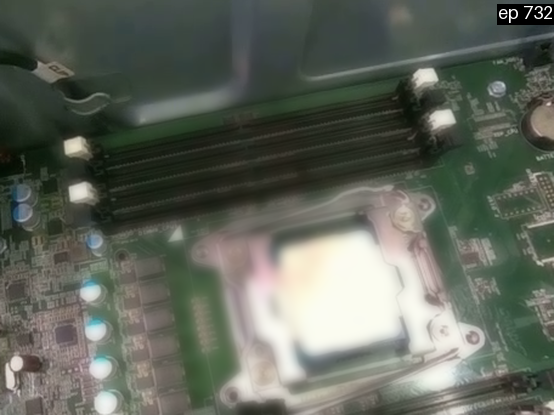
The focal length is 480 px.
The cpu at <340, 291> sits 18.6 centimetres from the camera.
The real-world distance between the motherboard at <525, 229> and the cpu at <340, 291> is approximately 8.6 centimetres.
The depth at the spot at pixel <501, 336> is 19.4 centimetres.
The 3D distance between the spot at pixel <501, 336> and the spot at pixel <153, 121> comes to 17.0 centimetres.
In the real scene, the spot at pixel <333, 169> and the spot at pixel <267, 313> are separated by 6.9 centimetres, point to point.
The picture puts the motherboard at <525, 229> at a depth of 21.1 centimetres.
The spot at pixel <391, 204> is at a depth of 20.6 centimetres.
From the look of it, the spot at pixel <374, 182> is 21.3 centimetres from the camera.
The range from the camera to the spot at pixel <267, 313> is 18.3 centimetres.
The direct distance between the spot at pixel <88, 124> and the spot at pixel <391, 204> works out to 13.4 centimetres.
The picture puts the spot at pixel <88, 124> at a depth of 20.3 centimetres.
